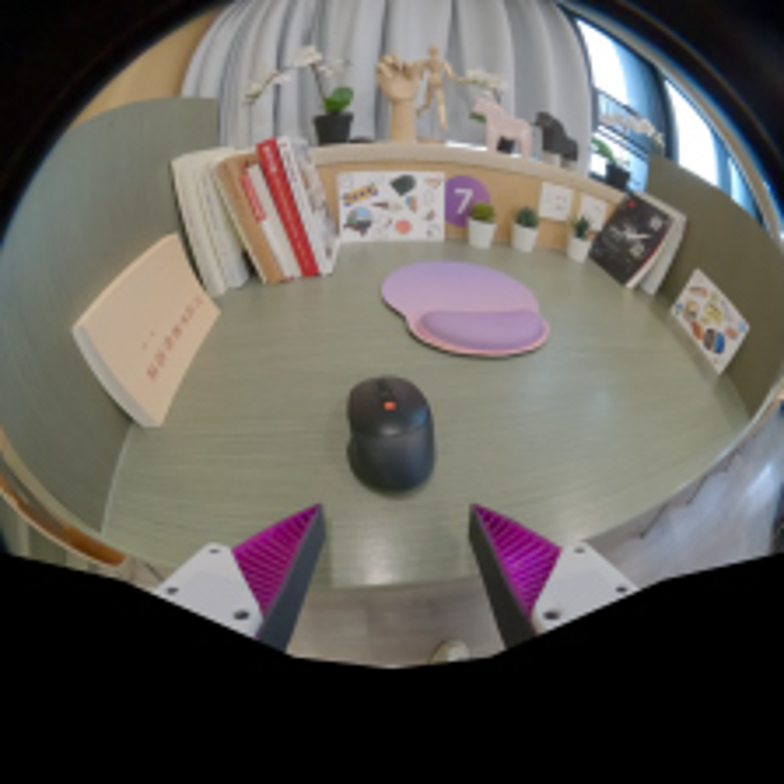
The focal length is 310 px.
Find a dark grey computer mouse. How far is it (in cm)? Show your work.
Pixel: (386, 435)
Opposite edges: (351, 434), (432, 434)
Size in the image = 432 - 351 = 81 px
Physical size ≈ 5.8 cm
Depth = focal length × physical size / size in the image = 310 × 5.8 / 81 = 22.2 cm
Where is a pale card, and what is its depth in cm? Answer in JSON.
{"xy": [152, 323], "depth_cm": 25.9}
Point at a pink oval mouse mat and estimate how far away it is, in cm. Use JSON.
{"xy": [467, 302], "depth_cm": 39.6}
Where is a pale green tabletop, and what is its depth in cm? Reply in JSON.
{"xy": [579, 421], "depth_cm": 26.5}
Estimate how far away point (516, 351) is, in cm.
32.4
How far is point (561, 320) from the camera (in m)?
0.388
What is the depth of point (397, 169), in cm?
48.1
